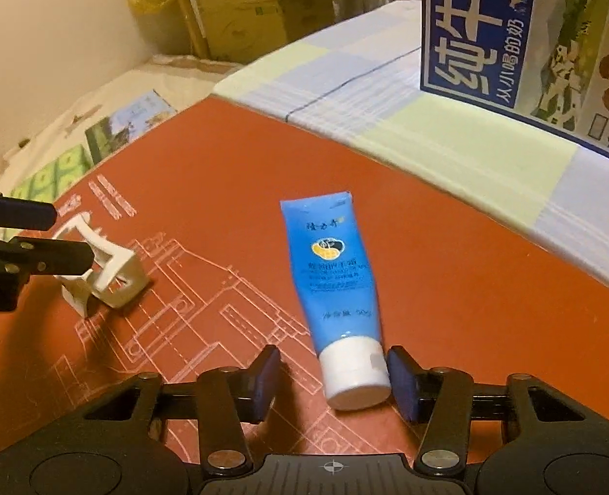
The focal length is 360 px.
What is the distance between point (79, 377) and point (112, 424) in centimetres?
15.1

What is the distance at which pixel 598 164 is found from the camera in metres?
0.23

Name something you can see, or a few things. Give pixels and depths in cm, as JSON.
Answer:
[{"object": "white cap", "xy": [355, 373], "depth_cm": 12.2}, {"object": "holder", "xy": [105, 266], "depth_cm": 19.1}]

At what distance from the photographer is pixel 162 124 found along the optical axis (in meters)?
0.35

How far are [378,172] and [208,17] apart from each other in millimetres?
1167

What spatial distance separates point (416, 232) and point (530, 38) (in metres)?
0.19

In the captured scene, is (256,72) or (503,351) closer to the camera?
(503,351)

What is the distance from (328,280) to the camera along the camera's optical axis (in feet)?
0.52

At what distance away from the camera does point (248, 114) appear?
1.072 ft

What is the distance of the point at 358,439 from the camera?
0.14 metres

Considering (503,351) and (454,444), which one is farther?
(503,351)

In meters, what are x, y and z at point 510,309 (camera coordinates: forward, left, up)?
(0.168, -0.107, -0.032)

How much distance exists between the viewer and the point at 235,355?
0.576 ft

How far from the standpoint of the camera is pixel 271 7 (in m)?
0.90

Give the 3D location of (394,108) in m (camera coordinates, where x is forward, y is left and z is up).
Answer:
(0.297, -0.076, 0.122)

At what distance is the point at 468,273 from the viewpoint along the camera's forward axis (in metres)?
0.19

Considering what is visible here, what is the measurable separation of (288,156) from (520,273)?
7.20 inches

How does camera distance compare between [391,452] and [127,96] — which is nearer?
[391,452]
